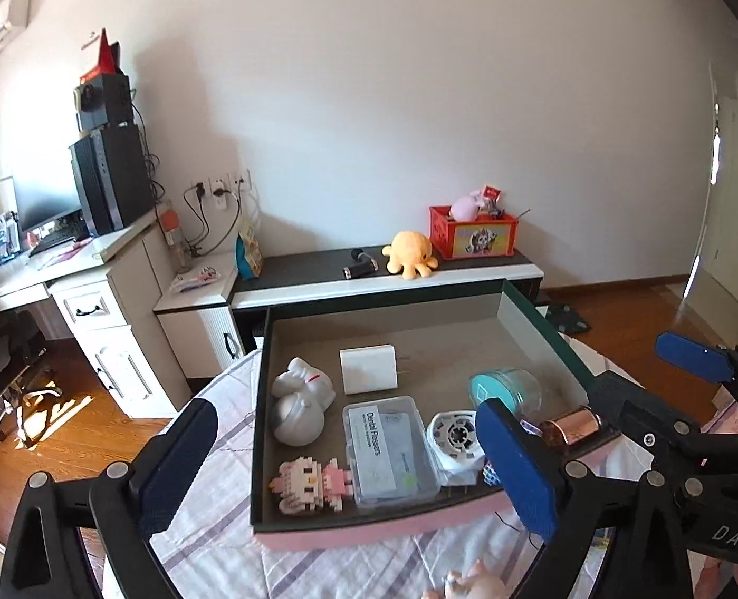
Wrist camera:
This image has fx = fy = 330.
Measured in 3D, the distance from the desk at (87, 273) to the striped bedsheet at (224, 462) is 89.0 cm.
Measured from the camera, the closer of the copper cylinder at (572, 423) and the desk at (87, 273) is the copper cylinder.
In this image, the depth of the low cabinet at (383, 277) is roughly 114.0 cm.
The depth of the floss box at (391, 449) is 21.5 cm.
Between the low cabinet at (383, 277) and the shallow box at (542, 326), the distance is 85.3 cm.
The striped bedsheet at (224, 462) is at a depth of 23.1 cm.
The white charger block at (369, 368) appears at a camera distance of 29.3 cm.
Seen from the camera, of the shallow box at (542, 326) and pixel (440, 180) the further one is pixel (440, 180).
